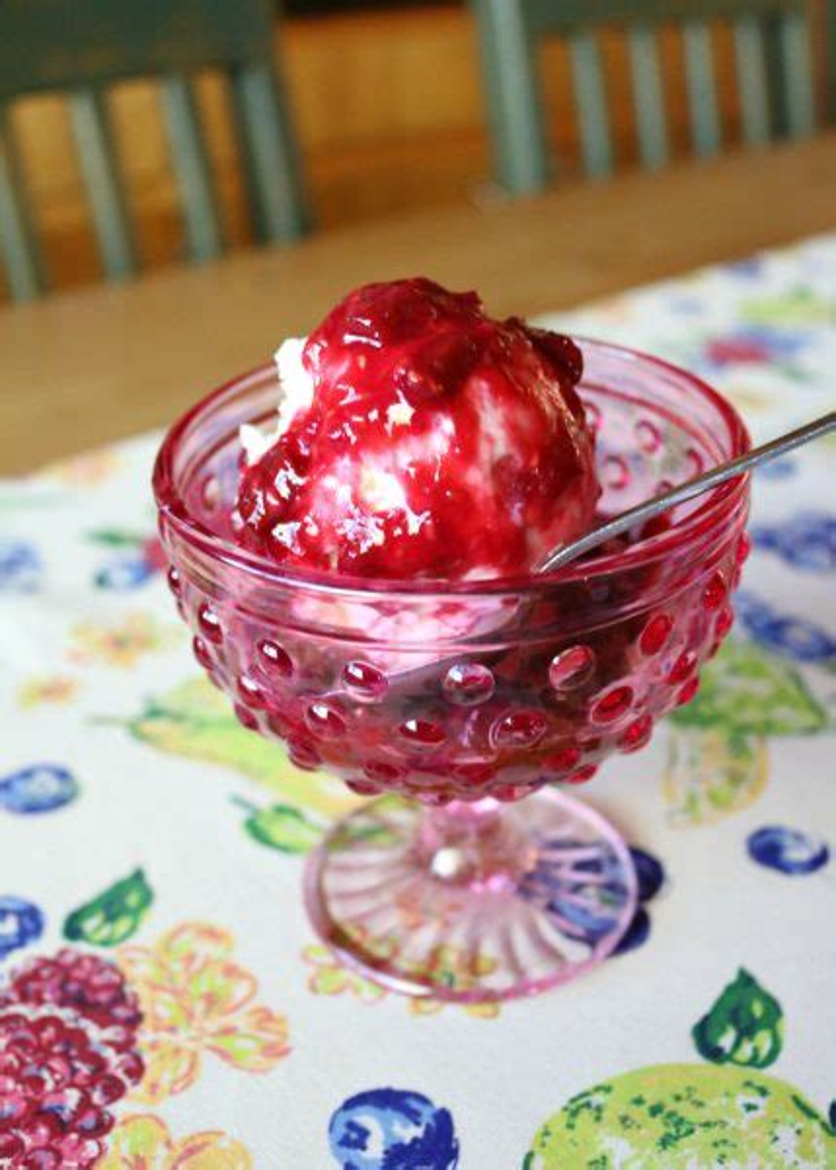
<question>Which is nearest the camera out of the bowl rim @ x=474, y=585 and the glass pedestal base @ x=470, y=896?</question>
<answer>The bowl rim.</answer>
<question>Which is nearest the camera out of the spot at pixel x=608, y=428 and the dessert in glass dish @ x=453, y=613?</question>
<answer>The dessert in glass dish @ x=453, y=613.</answer>
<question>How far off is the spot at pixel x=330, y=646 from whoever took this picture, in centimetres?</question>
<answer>35.9 cm.</answer>
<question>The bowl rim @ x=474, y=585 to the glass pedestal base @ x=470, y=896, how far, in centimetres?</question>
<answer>9.2 cm.</answer>
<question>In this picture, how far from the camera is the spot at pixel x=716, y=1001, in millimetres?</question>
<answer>379 mm.</answer>
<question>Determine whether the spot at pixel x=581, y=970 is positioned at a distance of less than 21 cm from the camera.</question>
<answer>No.</answer>
